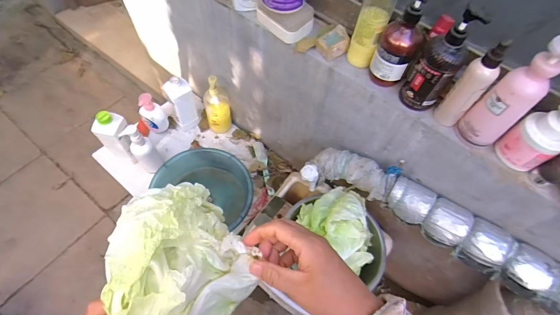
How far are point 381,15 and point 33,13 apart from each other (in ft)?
7.19

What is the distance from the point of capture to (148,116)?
1.10m

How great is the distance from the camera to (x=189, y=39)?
3.275 feet

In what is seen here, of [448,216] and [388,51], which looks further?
[448,216]

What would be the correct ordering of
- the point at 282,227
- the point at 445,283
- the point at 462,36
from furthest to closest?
the point at 445,283, the point at 462,36, the point at 282,227

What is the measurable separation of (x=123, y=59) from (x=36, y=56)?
1.551ft

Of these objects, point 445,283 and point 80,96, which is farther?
point 80,96

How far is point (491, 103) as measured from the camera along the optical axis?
0.52 m

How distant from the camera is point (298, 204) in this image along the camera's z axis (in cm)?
89.4

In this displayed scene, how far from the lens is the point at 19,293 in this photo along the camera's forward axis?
48.16 inches

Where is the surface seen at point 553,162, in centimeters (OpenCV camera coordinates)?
(46.7, 0.8, 53.0)

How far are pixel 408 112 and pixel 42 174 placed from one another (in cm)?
160.5

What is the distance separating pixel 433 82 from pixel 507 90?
0.11 meters

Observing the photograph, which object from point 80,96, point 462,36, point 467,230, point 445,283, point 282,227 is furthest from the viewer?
point 80,96

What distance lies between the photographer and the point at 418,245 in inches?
37.53

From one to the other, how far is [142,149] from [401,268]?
3.209 ft

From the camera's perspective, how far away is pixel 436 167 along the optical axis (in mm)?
686

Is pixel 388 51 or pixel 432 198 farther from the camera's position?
pixel 432 198

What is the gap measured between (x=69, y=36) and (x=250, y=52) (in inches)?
62.16

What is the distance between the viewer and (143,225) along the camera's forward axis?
0.992 feet

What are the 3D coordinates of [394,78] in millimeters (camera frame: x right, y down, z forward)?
(231, -160, 627)

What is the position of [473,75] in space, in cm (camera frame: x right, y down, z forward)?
(32.0, -13.6, 51.5)

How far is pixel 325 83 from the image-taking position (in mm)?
729
